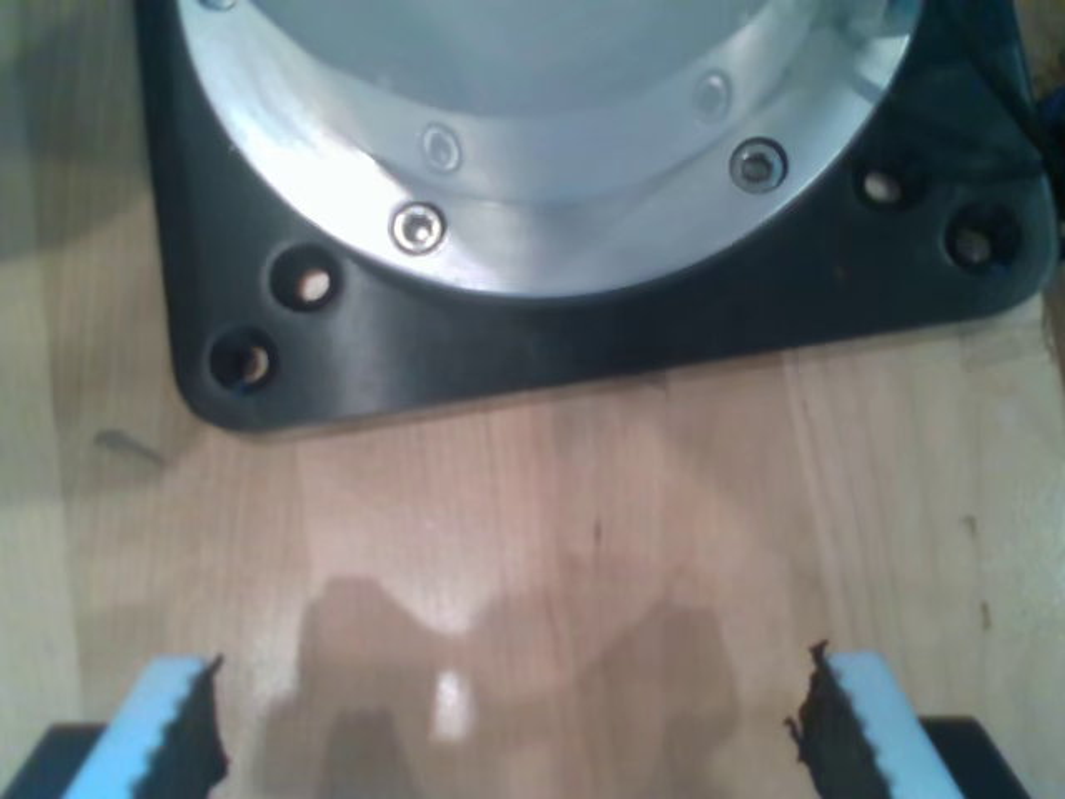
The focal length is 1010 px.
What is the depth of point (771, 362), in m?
0.17
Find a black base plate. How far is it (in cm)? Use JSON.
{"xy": [841, 267], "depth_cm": 16.2}
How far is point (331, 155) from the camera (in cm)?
16.0
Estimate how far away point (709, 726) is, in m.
0.16
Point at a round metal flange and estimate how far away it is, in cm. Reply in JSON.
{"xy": [574, 133], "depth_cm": 10.9}
